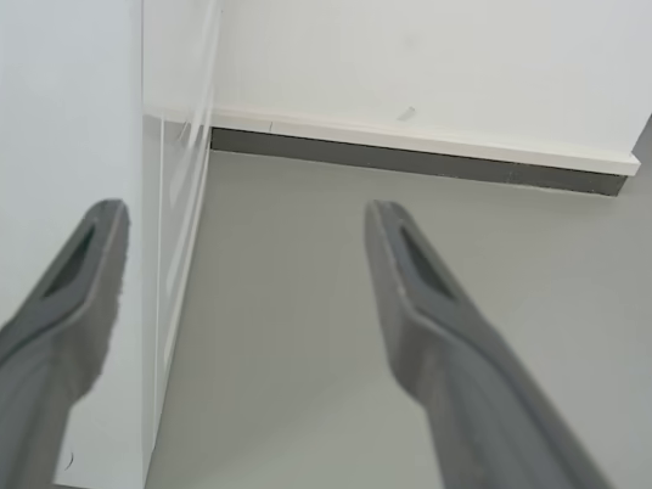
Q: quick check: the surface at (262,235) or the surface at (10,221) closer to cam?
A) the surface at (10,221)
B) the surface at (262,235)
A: A)
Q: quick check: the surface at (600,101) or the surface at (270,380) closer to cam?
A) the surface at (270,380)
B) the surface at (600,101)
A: A)
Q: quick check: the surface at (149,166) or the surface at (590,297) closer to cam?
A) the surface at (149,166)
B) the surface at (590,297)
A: A)
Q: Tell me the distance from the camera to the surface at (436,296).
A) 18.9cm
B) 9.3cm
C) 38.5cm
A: B)
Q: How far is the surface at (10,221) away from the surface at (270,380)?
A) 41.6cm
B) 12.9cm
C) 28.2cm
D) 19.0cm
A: A)
